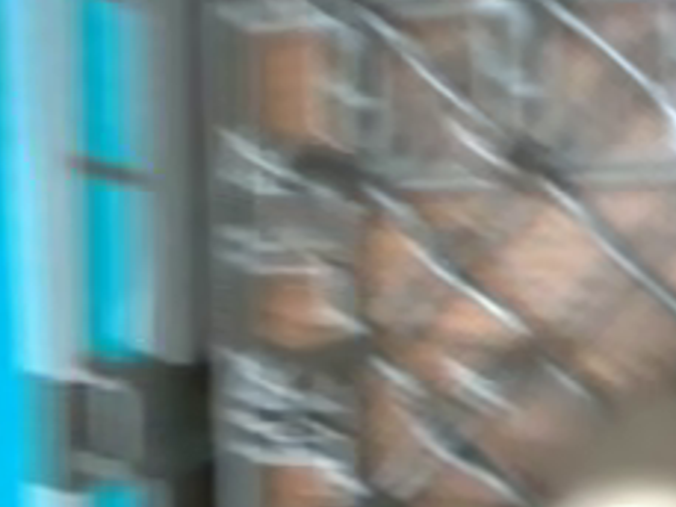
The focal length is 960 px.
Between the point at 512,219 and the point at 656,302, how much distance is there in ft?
0.16

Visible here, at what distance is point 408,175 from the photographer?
30.6 cm

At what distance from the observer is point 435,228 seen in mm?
304

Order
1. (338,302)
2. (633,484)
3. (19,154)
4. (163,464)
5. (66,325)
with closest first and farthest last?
1. (633,484)
2. (66,325)
3. (163,464)
4. (338,302)
5. (19,154)

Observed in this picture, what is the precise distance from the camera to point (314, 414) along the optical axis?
0.31 m

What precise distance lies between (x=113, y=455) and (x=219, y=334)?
0.204ft

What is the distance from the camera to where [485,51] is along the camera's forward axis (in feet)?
0.97

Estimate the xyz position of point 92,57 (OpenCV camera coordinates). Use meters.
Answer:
(-0.088, -0.070, 0.354)

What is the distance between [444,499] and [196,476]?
0.08 m

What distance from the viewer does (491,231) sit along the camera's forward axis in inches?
11.73

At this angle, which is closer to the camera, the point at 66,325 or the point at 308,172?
the point at 66,325

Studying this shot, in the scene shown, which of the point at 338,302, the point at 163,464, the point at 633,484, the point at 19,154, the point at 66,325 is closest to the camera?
the point at 633,484

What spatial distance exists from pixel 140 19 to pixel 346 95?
0.233 feet

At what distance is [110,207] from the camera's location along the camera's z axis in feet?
0.93

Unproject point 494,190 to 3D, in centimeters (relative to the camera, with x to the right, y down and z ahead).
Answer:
(4.8, -1.9, 29.7)

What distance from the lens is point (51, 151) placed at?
246 millimetres

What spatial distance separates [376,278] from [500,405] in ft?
0.19

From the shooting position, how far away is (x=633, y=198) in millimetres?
280

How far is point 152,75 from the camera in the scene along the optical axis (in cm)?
27.8

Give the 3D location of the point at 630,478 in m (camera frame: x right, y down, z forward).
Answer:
(0.057, 0.044, 0.184)

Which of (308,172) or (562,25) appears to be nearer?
(562,25)

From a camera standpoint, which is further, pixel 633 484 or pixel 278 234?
pixel 278 234

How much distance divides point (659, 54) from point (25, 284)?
0.24 metres
